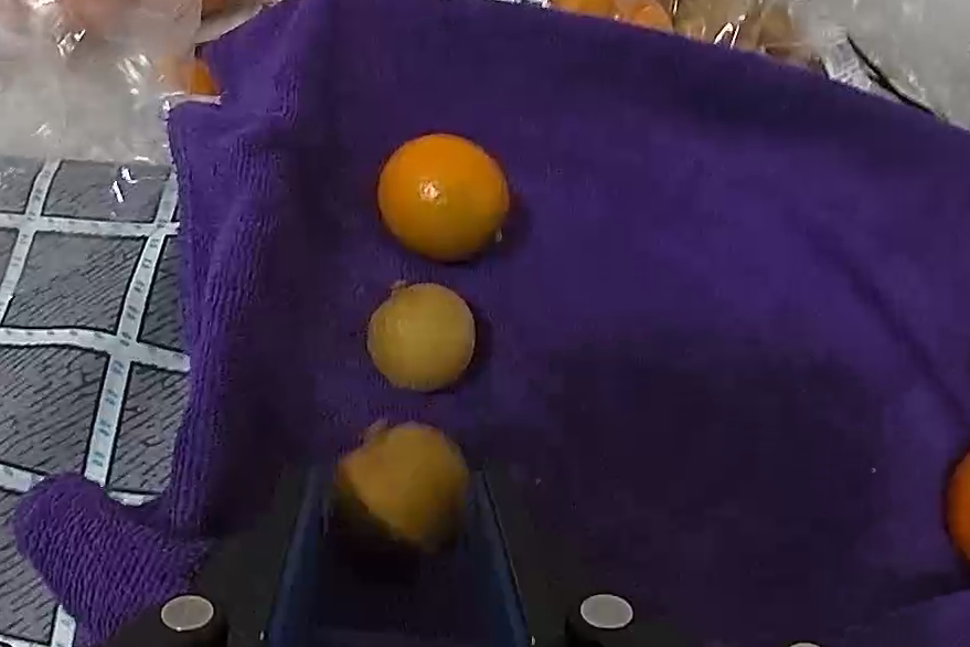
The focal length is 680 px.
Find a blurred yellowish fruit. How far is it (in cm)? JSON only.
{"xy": [402, 485], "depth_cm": 12.2}
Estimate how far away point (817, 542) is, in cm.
14.4
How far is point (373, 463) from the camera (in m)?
0.124
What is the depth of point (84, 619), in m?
0.094
